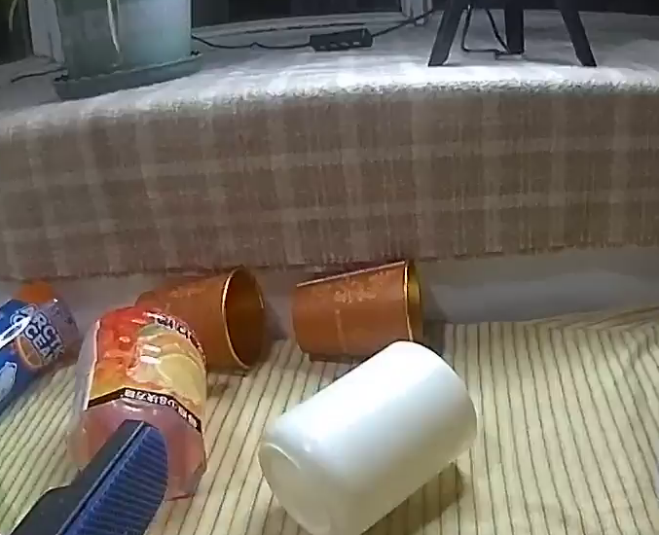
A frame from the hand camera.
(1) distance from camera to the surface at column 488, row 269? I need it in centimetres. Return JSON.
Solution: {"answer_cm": 43.6}
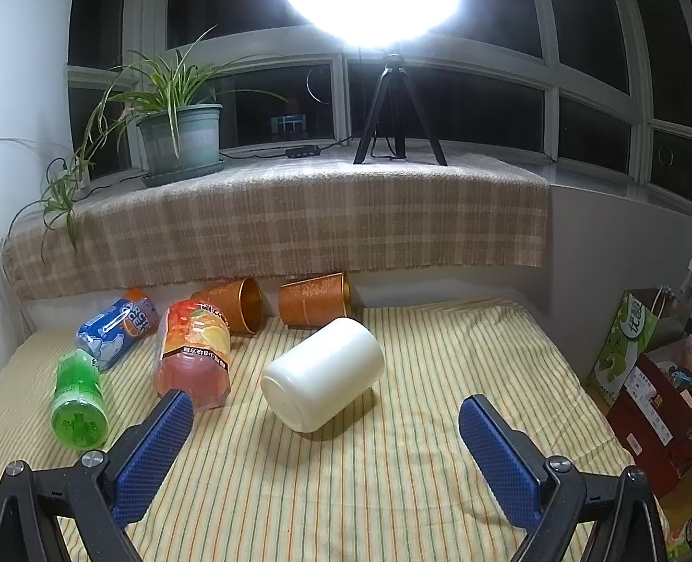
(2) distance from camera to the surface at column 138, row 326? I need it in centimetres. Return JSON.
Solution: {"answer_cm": 36.9}
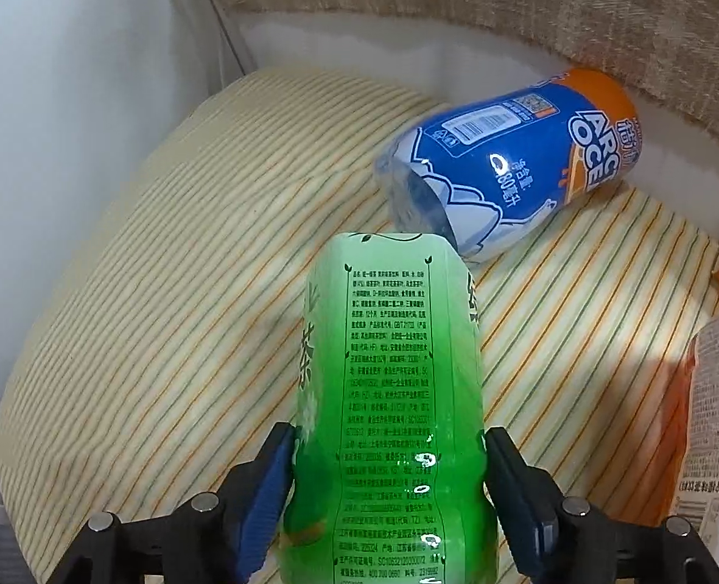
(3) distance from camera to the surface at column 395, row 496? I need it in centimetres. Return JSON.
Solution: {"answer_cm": 7.7}
